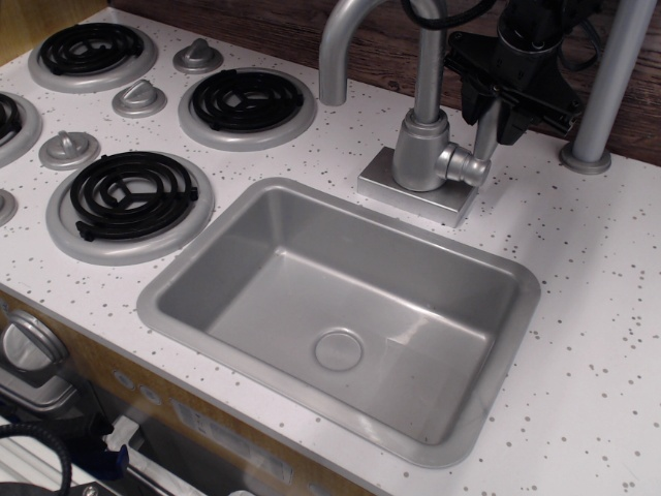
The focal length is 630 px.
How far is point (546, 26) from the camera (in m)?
0.36
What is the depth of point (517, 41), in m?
0.38
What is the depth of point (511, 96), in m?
0.43
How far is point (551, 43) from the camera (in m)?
0.37
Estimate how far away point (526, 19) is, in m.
0.37
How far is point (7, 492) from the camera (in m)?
0.26
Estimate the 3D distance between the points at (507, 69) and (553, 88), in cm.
3.4
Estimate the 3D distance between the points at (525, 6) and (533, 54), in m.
0.03
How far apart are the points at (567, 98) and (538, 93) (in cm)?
1.9
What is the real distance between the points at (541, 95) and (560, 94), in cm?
1.2
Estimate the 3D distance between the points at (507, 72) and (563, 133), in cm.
6.0
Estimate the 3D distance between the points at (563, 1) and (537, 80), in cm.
7.5
